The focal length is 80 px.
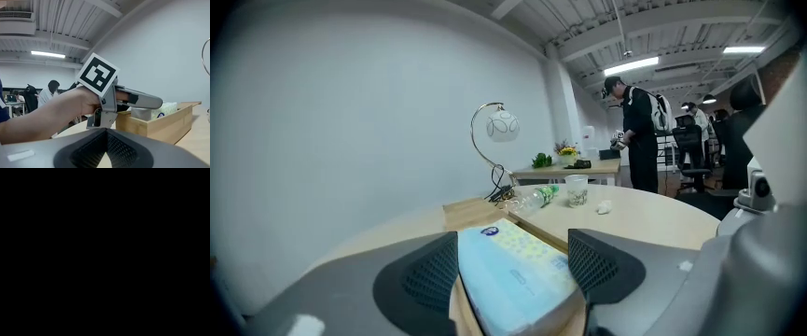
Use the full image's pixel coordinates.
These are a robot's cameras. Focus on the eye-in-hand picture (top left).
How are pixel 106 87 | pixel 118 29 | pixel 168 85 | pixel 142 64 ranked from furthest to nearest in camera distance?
pixel 118 29 > pixel 142 64 > pixel 168 85 > pixel 106 87

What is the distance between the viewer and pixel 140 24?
142.2 centimetres

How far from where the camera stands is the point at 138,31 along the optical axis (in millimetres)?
1458

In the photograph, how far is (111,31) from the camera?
2129mm

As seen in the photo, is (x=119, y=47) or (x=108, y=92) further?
(x=119, y=47)

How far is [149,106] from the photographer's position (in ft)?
0.49

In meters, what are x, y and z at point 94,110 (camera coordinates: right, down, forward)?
(-0.024, 0.060, 0.179)

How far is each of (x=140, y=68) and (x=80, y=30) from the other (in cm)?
237.4

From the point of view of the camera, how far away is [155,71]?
1.18 m

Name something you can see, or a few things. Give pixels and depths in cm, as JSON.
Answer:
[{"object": "box", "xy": [159, 126], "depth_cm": 12.2}]

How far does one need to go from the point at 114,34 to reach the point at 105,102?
2.40 meters

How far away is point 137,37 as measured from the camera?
1.49m

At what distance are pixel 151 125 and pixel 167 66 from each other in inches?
50.45

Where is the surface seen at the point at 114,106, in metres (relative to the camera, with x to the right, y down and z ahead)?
(0.018, 0.043, 0.150)

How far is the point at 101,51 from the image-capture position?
2.51m

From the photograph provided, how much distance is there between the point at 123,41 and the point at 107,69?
1.97 metres

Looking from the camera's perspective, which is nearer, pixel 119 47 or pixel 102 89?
pixel 102 89

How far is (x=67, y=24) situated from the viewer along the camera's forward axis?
2.17 m
